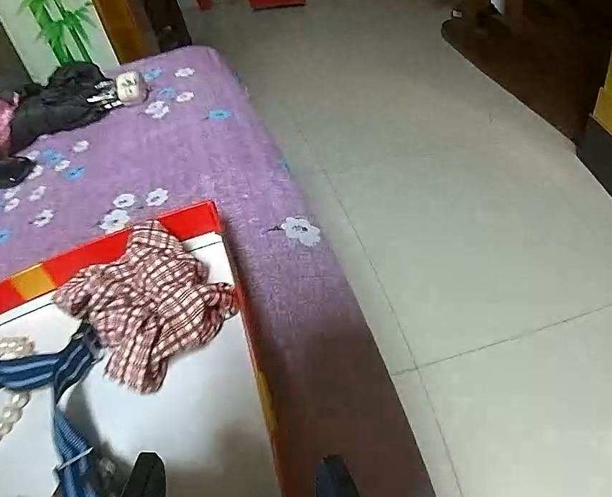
- camera-to-pixel <470, 374> minus camera-to-red plaid scrunchie at <153, 302>? Answer in a sentence.
- Seen from the camera, pixel <470, 374> lies further off than the red plaid scrunchie at <153, 302> by about 774 millimetres.
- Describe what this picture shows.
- A shallow box with a white inside and a red and yellow rim sits on a purple flowered cover, holding a checked cloth item, a blue striped band and some white beads, with a pale tiled floor to the right.
- Does pixel <414, 357> sit beyond the 400 millimetres mark from the camera?
- Yes
- Which is farther from the spot the photo was taken from, the blue striped ribbon at <30, 373> or the red-rimmed white tray at <189, 214>? Answer in a sentence.
- Of the pair the blue striped ribbon at <30, 373> and the red-rimmed white tray at <189, 214>, the one farther out is the red-rimmed white tray.
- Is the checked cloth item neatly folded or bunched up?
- Bunched up
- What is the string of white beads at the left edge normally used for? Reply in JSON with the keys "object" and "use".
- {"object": "string of white beads", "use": "worn as jewellery or decoration"}
